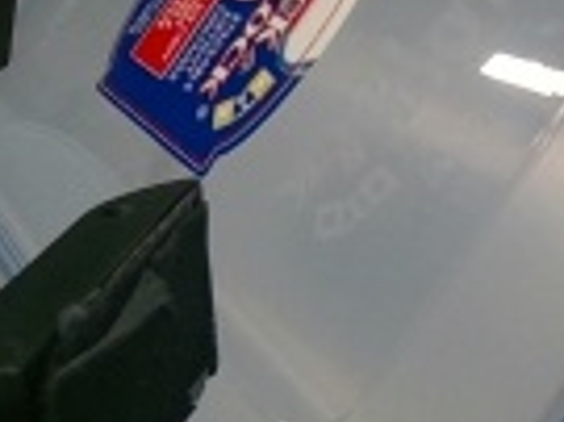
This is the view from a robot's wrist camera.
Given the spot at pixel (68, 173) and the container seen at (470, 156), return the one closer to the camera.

The container seen at (470, 156).

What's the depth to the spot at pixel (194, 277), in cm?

9 centimeters.

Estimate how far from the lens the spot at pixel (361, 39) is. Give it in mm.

129 millimeters.

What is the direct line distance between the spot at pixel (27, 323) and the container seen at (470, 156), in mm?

56 millimeters.

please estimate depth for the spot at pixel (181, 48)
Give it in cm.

16 centimeters.

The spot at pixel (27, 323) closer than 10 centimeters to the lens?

Yes.

